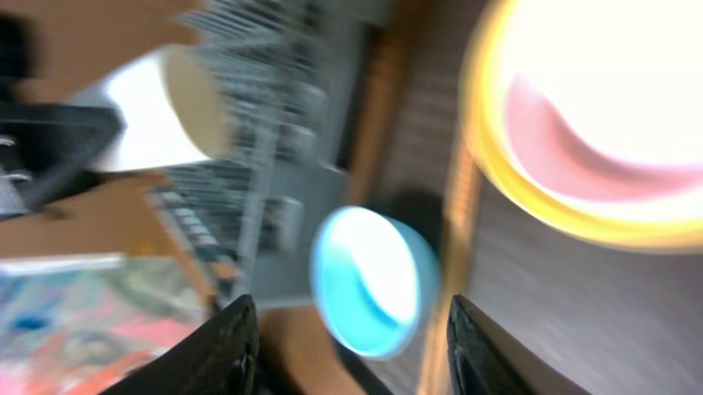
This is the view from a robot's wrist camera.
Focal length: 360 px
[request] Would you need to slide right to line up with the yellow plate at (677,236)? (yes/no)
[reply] yes
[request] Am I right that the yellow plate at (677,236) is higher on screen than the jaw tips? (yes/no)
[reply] yes
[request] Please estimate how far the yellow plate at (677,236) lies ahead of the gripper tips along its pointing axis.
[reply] ~7.3 cm
